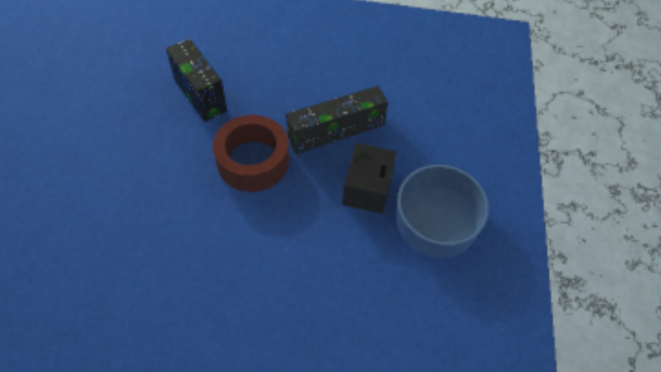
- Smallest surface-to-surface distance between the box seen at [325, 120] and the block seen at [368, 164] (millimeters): 49
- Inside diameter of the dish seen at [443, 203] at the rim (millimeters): 125
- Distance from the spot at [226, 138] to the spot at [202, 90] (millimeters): 84
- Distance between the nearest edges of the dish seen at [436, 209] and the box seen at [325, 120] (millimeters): 125
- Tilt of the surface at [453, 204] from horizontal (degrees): 1
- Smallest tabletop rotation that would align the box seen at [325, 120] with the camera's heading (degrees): 65
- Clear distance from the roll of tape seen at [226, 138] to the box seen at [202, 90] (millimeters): 53
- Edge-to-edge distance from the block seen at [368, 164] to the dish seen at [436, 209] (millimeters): 16
